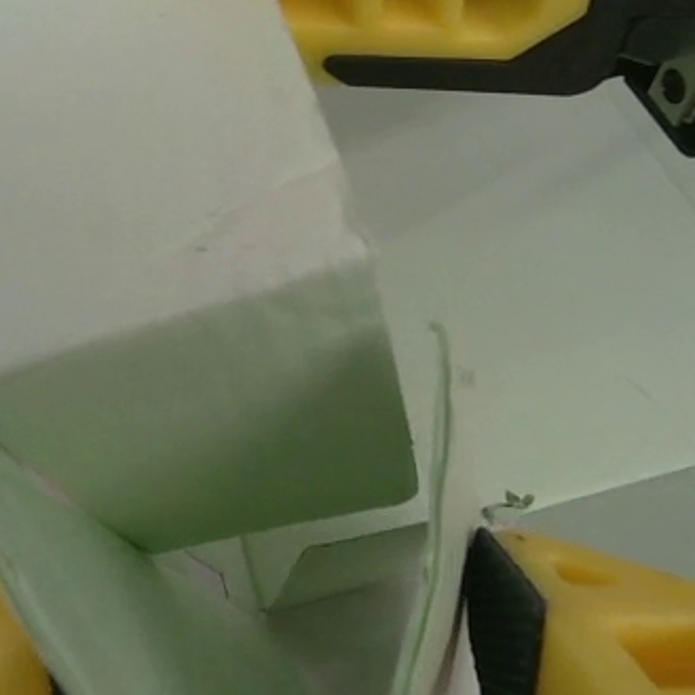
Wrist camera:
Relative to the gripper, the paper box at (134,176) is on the left.
